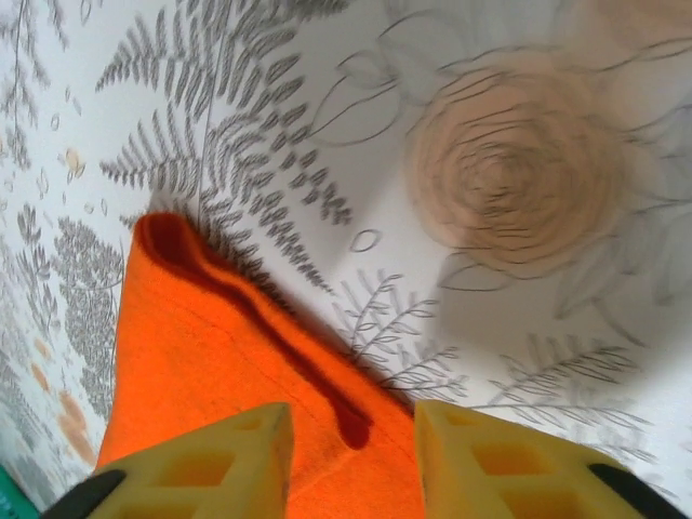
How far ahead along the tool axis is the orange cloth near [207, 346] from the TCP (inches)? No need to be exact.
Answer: 2 in
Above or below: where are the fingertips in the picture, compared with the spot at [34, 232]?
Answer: below
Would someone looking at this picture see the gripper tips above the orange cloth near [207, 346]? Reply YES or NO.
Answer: NO
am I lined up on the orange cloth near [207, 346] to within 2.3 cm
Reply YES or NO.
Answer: NO
